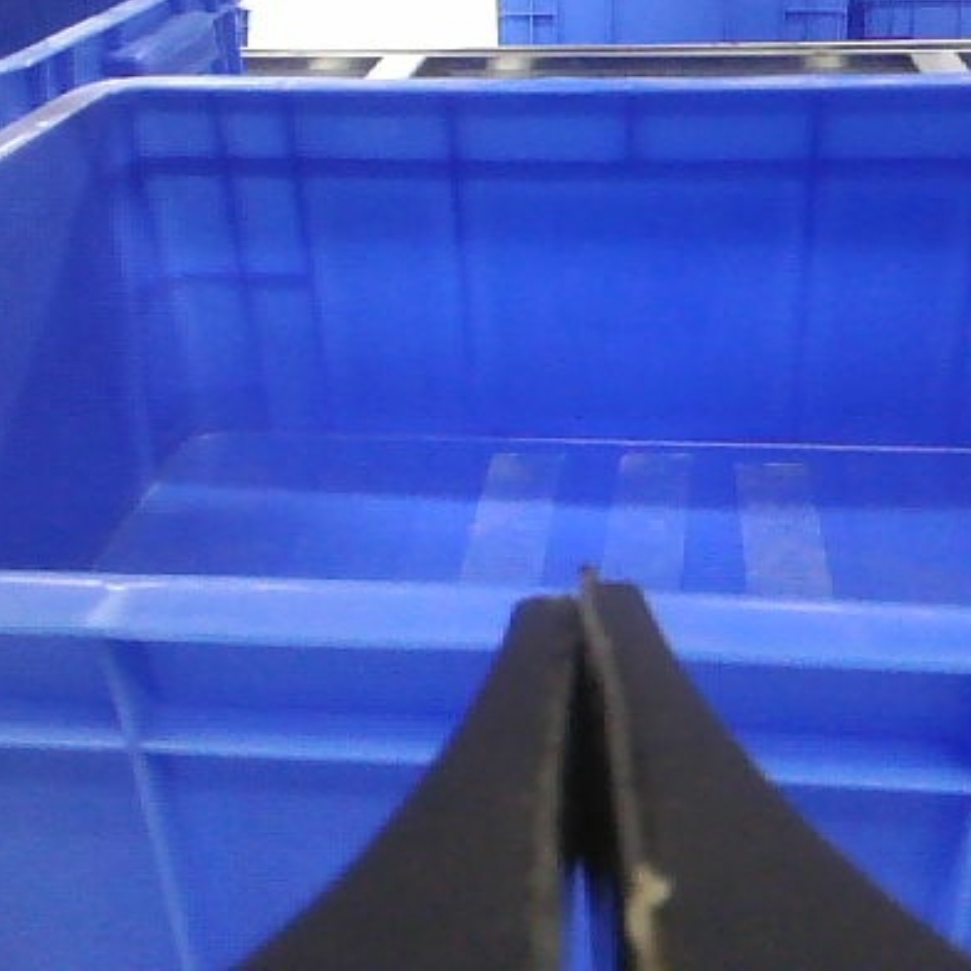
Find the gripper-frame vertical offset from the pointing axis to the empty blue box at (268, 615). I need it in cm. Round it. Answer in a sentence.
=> In the gripper's frame, the vertical correction needed to align with the empty blue box at (268, 615) is 3 cm down.
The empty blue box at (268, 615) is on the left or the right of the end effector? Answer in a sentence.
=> Compared with the jaws, the empty blue box at (268, 615) is off to the left.
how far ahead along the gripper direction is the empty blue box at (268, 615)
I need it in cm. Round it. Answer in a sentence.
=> In the gripper's forward direction, the gap from the tips to the empty blue box at (268, 615) measures 6 cm.
